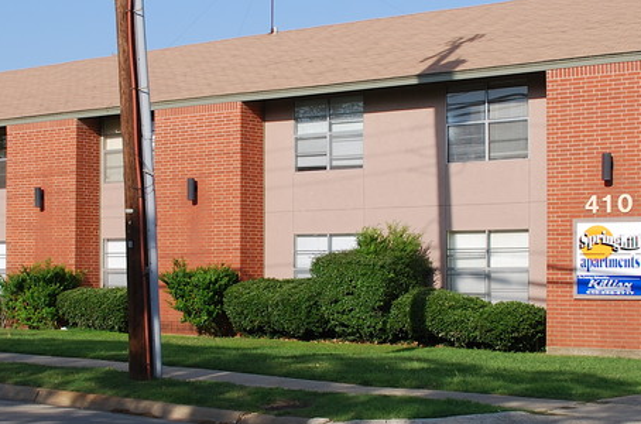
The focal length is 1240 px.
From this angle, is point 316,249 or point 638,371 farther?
point 316,249

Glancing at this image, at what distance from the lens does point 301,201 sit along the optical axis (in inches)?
1065

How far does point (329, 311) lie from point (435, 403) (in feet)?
33.7

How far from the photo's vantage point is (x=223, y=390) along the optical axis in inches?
620

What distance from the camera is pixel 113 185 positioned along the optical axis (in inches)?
1201

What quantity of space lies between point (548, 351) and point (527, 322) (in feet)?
2.09

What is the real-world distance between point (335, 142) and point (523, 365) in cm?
894

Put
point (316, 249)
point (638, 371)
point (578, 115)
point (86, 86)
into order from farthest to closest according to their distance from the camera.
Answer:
point (86, 86) → point (316, 249) → point (578, 115) → point (638, 371)

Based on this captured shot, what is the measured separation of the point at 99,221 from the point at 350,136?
772 cm

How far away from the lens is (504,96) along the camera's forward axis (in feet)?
79.8

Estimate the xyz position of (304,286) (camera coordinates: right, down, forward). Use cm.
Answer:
(-33, 151, 2508)

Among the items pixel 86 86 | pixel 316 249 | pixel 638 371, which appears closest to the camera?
pixel 638 371

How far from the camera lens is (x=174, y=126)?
28.2m

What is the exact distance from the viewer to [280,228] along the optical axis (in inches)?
1078

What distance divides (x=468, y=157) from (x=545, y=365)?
673 cm

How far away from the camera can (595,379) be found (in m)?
17.0

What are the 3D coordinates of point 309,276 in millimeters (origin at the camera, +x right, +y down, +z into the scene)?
(-230, 1386, 26599)

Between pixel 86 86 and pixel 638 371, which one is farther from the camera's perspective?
pixel 86 86

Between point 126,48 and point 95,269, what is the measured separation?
47.2 ft

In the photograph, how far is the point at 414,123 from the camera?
83.3 feet

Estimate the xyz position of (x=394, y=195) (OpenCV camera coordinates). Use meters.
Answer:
(1.53, -0.33, 25.63)

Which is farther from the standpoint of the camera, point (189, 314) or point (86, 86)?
point (86, 86)

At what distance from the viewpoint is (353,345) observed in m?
23.8
